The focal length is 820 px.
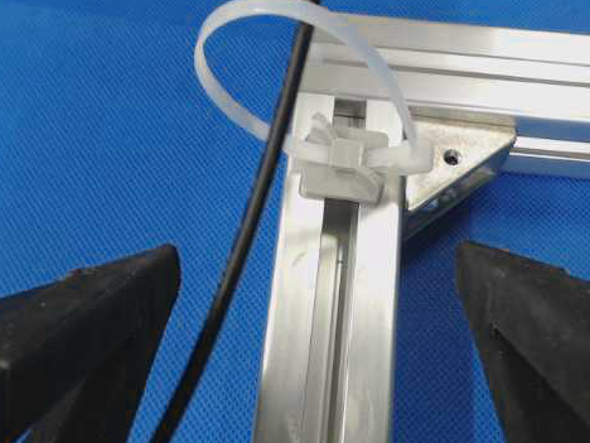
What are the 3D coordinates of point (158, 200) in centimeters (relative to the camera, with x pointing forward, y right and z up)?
(22.8, -3.8, 0.6)

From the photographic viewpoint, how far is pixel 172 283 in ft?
0.506

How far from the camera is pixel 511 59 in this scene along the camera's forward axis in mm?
215

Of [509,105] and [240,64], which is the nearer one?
[509,105]

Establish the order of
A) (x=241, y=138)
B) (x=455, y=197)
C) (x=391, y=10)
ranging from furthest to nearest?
1. (x=391, y=10)
2. (x=241, y=138)
3. (x=455, y=197)

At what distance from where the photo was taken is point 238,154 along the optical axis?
9.24 inches

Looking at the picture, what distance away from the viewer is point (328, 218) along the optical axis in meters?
0.199

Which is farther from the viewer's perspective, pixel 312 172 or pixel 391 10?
pixel 391 10

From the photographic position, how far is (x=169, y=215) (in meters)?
0.226

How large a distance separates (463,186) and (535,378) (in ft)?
0.298

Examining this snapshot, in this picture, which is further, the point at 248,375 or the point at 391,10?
the point at 391,10

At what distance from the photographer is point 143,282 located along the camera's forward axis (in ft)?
0.444

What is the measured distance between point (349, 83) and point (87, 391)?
0.367 ft

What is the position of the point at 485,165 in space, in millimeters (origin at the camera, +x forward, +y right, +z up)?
(211, 50, 14)

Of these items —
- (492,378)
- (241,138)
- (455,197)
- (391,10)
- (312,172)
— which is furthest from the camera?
(391,10)

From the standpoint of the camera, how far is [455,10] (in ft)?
0.856

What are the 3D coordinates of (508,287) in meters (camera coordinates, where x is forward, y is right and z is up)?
(0.122, 0.032, -0.010)

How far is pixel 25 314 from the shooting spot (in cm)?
11.2

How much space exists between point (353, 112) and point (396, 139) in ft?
0.046

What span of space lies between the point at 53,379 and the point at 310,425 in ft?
0.280

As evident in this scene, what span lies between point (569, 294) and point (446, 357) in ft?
0.310

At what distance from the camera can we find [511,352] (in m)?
0.130
